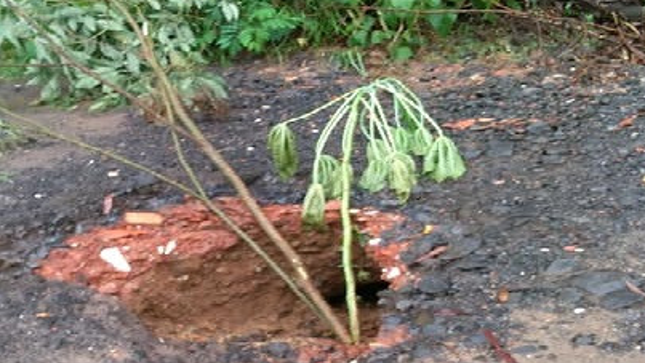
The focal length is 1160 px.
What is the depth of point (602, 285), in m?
3.429
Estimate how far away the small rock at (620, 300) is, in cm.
332.3
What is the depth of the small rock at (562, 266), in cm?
354.5
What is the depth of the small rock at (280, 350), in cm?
342.4
